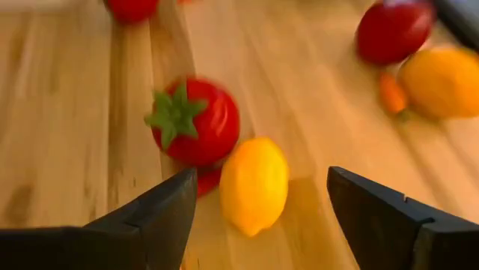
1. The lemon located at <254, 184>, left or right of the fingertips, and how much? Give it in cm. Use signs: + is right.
-0.4
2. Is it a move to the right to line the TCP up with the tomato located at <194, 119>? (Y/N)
N
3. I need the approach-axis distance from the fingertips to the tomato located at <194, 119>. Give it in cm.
5.9
